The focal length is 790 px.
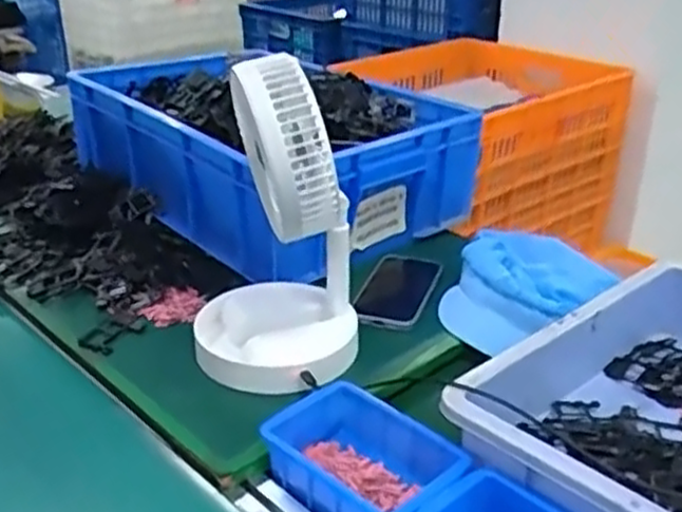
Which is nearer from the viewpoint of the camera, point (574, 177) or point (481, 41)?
point (574, 177)

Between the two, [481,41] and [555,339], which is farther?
[481,41]

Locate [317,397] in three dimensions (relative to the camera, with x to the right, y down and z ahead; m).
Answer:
(-0.020, 0.120, 0.666)

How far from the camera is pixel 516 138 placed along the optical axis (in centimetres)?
135.7

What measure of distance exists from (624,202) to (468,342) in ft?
3.179

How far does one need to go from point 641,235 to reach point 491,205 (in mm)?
777

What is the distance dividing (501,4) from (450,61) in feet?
0.535

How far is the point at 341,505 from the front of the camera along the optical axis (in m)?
0.576

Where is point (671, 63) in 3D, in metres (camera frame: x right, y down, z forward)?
(0.752, -0.436, 1.804)

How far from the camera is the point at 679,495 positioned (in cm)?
57.4

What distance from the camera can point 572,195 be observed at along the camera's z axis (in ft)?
5.026

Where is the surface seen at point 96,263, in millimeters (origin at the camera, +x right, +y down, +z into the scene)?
(-278, 8, 892)

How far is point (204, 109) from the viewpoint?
41.88 inches

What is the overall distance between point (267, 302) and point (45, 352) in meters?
0.264

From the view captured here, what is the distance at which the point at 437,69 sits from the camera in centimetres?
171.4

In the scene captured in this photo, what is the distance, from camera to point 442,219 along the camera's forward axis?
98.5 centimetres

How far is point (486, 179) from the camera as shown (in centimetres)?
135.4

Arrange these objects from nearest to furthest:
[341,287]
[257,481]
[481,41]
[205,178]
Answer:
[257,481] → [341,287] → [205,178] → [481,41]

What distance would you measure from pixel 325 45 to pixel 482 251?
4.612ft

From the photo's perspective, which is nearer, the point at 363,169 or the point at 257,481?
the point at 257,481

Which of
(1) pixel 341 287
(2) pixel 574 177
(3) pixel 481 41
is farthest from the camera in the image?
(3) pixel 481 41

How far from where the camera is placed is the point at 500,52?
1701 mm

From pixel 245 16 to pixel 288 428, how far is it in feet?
6.271
